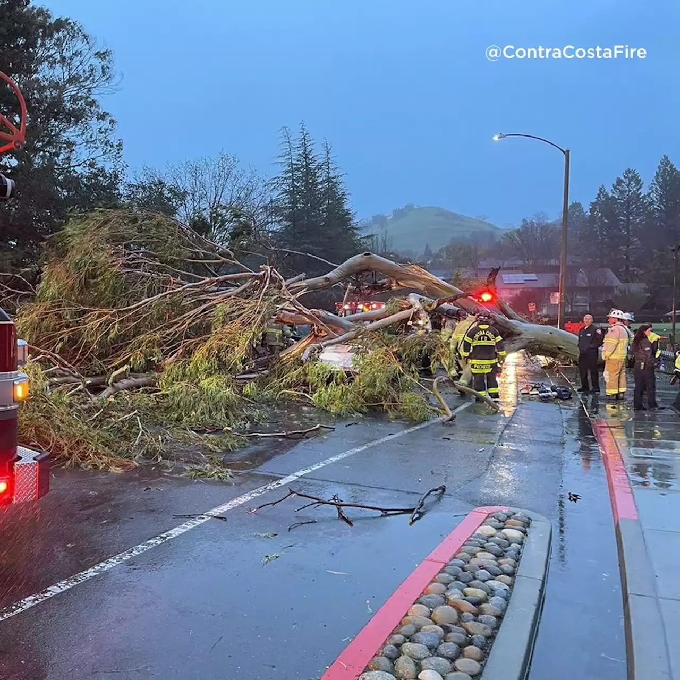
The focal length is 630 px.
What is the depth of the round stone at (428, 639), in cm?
290.2
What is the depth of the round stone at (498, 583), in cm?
348.8
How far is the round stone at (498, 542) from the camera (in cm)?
409.8
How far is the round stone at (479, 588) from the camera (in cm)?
346.7
